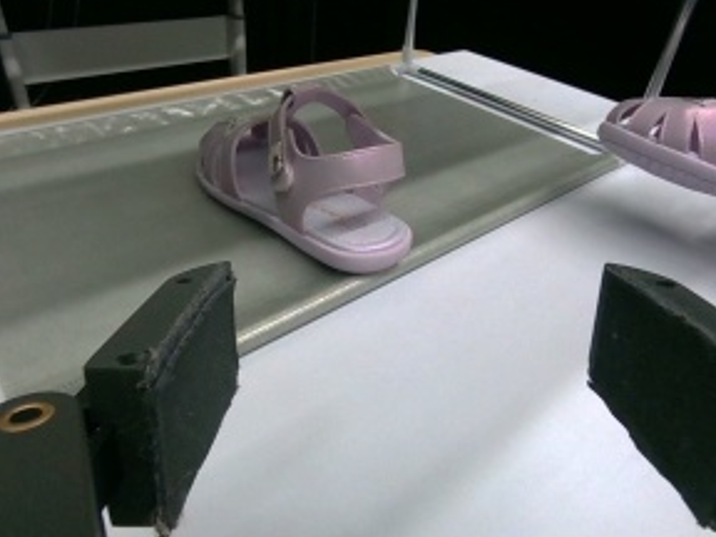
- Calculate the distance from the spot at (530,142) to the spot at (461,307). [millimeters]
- Approximately 224 mm.
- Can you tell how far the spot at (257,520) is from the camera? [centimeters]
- Looks like 18.1 cm.
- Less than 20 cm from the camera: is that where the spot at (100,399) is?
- Yes
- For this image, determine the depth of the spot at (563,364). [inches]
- Close to 9.7 in.
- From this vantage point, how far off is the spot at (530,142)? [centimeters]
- Estimated at 44.0 cm.
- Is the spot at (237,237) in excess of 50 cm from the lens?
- No
